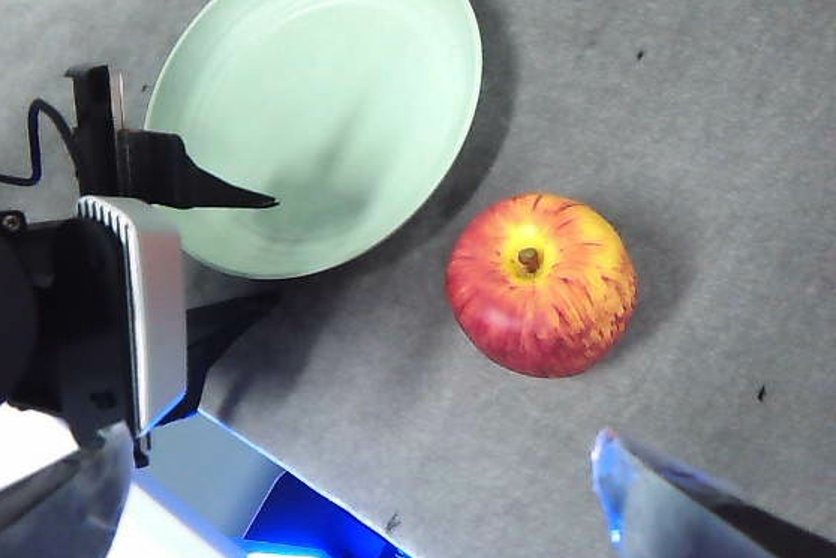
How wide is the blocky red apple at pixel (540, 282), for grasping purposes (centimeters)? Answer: 7.2
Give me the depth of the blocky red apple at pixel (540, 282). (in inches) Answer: 9.8
